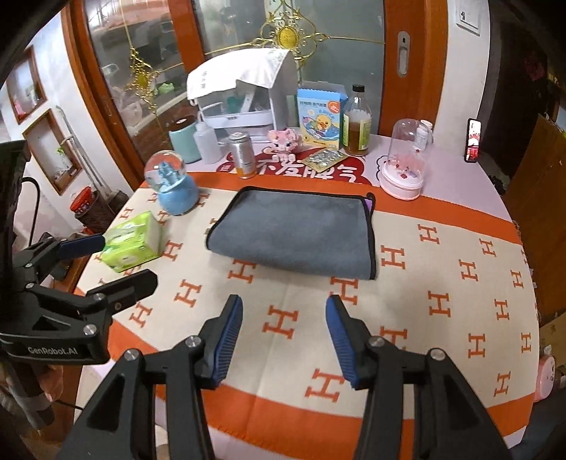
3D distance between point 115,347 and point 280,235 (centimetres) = 40.8
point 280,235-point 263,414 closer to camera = point 263,414
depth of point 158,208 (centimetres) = 51.1
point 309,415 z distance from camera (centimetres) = 22.7
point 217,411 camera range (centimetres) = 23.6
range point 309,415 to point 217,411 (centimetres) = 13.4
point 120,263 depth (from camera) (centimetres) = 37.8
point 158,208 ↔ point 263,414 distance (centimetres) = 53.4
